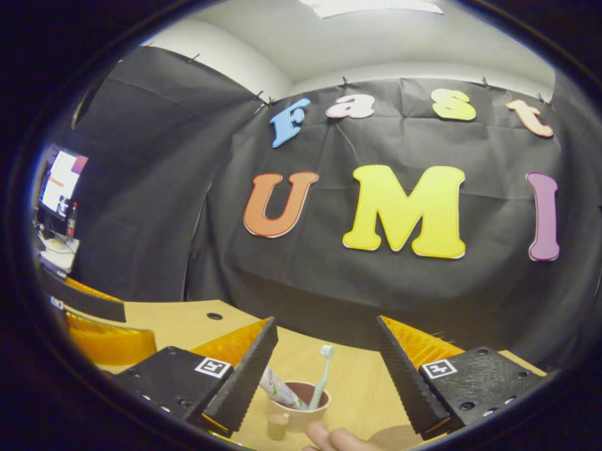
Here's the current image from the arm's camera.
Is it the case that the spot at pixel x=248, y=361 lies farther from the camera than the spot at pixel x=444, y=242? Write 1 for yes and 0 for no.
0
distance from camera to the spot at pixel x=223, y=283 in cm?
The spot at pixel x=223, y=283 sits about 82.8 cm away.
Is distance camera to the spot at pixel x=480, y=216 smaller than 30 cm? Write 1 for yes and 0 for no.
0
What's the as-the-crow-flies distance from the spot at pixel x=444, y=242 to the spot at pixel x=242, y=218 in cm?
Looks like 78.5 cm.
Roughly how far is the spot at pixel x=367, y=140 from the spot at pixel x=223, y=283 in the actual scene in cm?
Best guess: 91.1 cm.
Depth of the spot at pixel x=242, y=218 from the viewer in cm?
Estimated at 87.1 cm.
